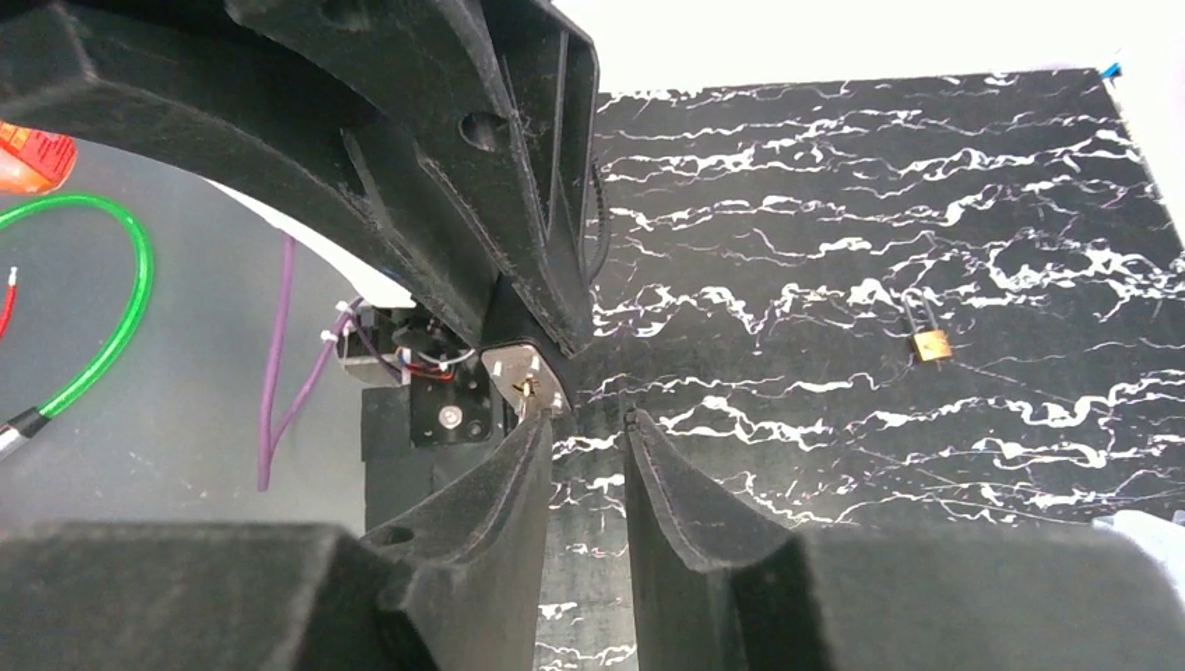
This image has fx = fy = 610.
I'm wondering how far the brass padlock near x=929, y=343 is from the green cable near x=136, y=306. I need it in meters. 0.734 m
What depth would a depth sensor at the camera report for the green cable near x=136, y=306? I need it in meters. 0.547 m
